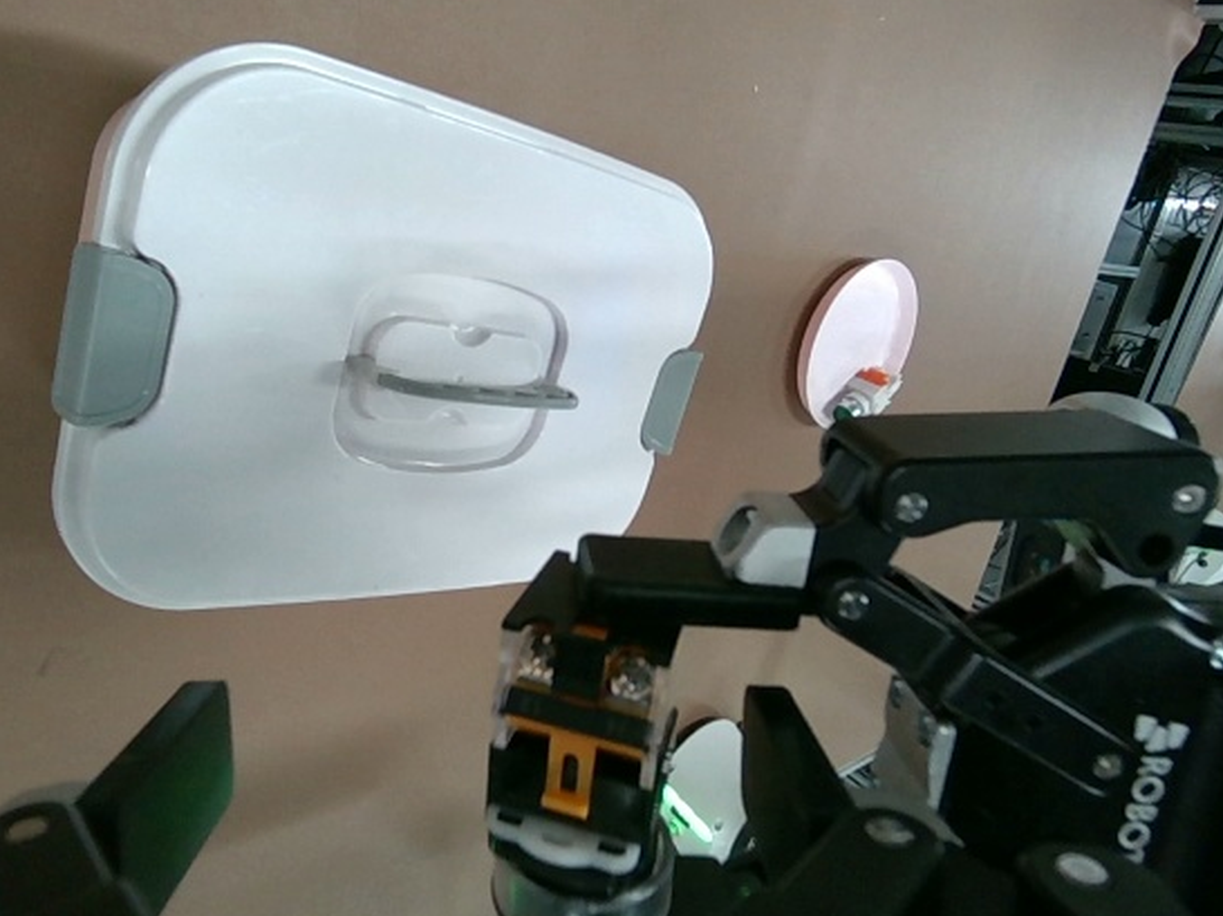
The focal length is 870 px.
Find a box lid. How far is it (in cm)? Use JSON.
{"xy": [375, 191], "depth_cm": 35.5}
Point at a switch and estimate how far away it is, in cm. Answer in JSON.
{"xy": [585, 744], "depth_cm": 16.1}
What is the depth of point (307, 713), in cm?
63.7
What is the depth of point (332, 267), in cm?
35.5
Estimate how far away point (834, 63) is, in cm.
73.7
